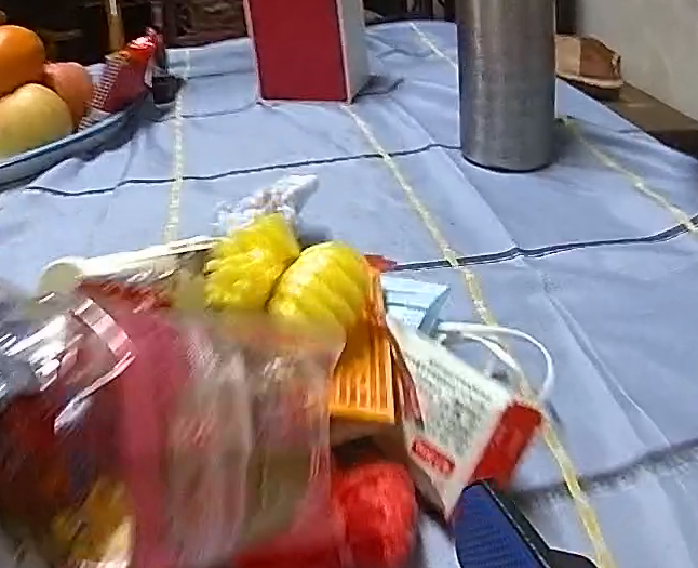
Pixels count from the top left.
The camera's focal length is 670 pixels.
The small box near <469, 420> — depth in inches? Round it. 8
Between the spot at <289, 154> and the small box near <469, 420>, how far is it in inches? Round it. 14
What is the distance between the spot at <252, 175> and the spot at <160, 31>, measured point to point in inches? Round it. 12
the spot at <151, 104> or the spot at <252, 175> nearer to camera spot at <252, 175>
If I'm looking through this camera, how far away is the spot at <160, 31> in inches? Round it. 27
Tell me the distance between the spot at <34, 332> and the spot at <139, 246>. (Unit: inches) Round it. 11
Which is closer: the spot at <580, 337>, the spot at <34, 332>? spot at <34, 332>
